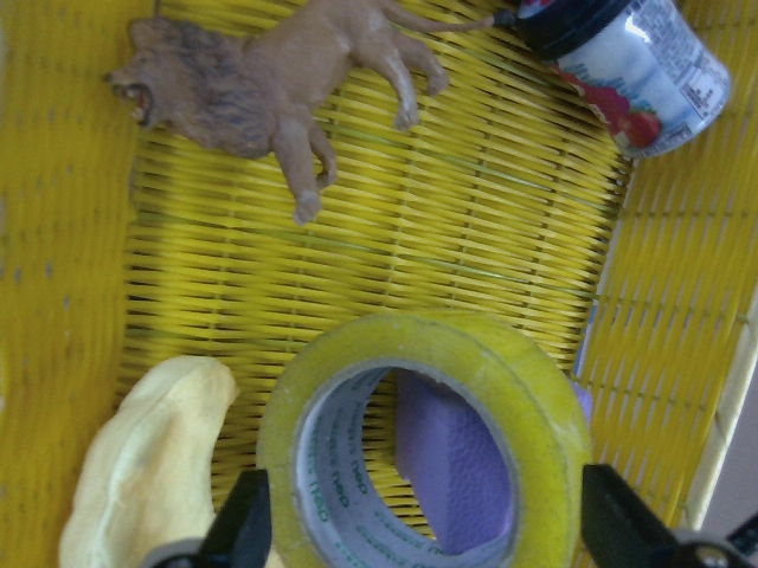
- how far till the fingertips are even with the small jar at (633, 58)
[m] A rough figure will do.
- 0.06 m.
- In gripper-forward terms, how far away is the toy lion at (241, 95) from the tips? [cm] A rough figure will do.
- 2 cm.
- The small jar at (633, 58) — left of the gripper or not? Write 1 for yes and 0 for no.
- 0
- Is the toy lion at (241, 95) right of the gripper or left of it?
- Left.
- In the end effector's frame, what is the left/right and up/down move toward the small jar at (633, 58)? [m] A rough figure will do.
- Right: 0.08 m / up: 0.14 m.
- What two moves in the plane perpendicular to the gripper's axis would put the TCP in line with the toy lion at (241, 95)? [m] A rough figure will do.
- Left: 0.06 m / up: 0.12 m.
